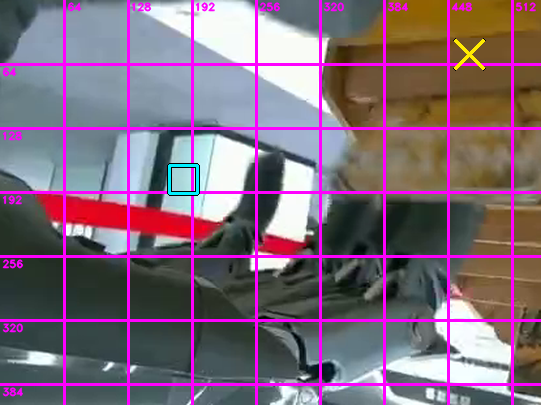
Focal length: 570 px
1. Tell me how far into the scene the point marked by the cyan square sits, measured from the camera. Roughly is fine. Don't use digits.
three hundred seventy-eight centimetres
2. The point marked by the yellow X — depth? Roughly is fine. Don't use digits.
fourteen centimetres
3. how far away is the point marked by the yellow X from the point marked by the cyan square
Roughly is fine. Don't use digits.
three hundred sixty-nine centimetres
